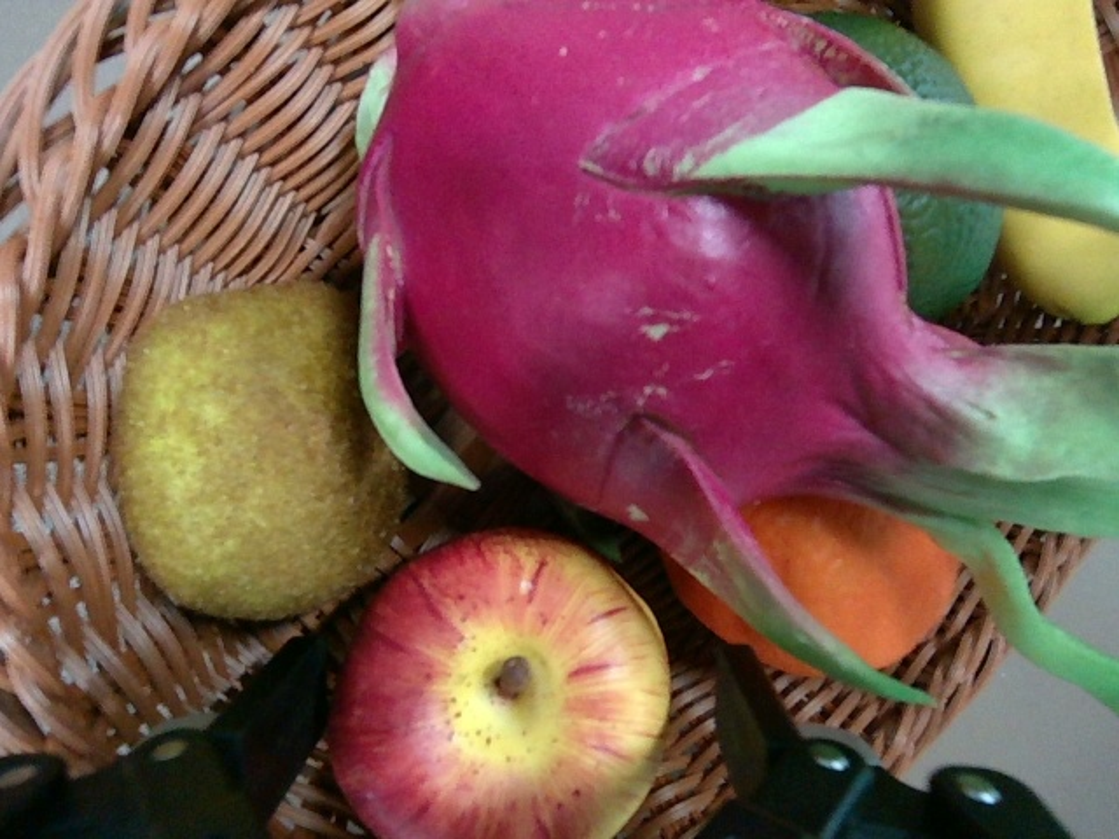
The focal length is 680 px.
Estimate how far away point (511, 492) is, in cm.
19.1
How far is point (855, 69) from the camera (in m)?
0.132
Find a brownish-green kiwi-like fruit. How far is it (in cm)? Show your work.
Pixel: (263, 485)
Endpoints: (208, 296), (297, 612)
Apparent size = sqrt((297 - 208)^2 + (612 - 296)^2) = 328 px
Actual size ≈ 6.3 cm
Distance from the camera = focal length * actual size / apparent size = 680 * 6.3 / 328 = 13.1 cm
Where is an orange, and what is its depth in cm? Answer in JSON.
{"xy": [864, 568], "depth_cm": 15.1}
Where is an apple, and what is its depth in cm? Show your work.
Pixel: (499, 708)
Endpoints: (338, 684), (668, 684)
Apparent size = 668 - 338 = 330 px
Actual size ≈ 6.5 cm
Distance from the camera = focal length * actual size / apparent size = 680 * 6.5 / 330 = 13.4 cm
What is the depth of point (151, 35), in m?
0.117
